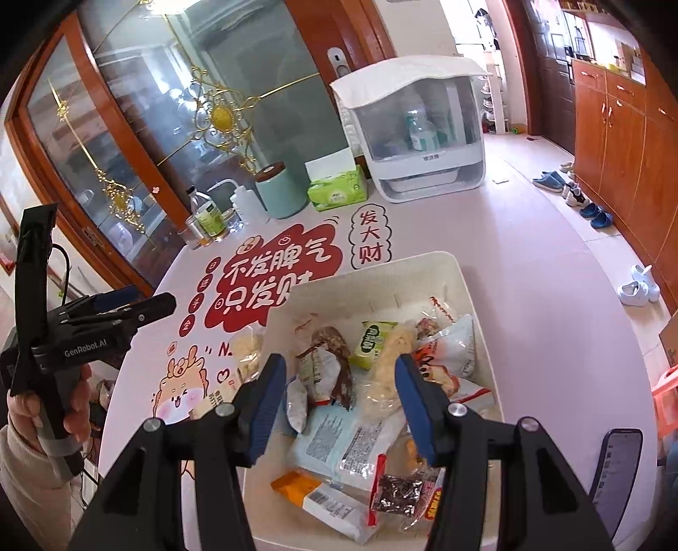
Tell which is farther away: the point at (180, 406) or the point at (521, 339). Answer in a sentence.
The point at (180, 406), it's more distant.
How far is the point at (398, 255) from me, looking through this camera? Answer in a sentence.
I'd estimate 43.8 centimetres.
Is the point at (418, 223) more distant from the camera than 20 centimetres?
Yes
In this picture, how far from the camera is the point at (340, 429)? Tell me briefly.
Estimated at 25.4 centimetres.
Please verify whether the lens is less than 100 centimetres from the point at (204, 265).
Yes
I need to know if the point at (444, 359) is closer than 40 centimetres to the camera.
Yes
